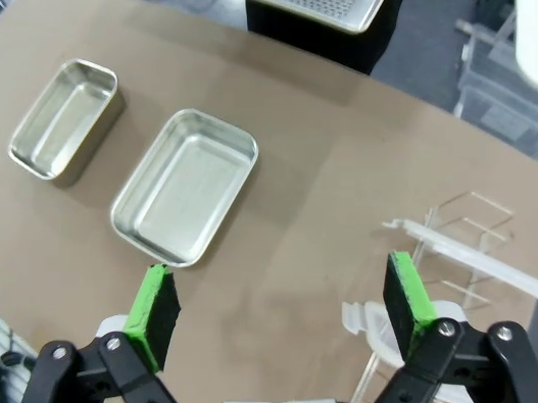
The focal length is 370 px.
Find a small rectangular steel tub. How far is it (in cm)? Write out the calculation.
Location: (173, 204)
Opposite edges: (142, 160), (226, 211)
Apparent size = sqrt((226 - 142)^2 + (211 - 160)^2) = 98 px
Real size ≈ 12.7 cm
Depth = focal length * real size / apparent size = 370 * 12.7 / 98 = 47.9 cm
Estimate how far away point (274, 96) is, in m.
0.537
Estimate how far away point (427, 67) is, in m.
1.615
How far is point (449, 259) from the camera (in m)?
0.449
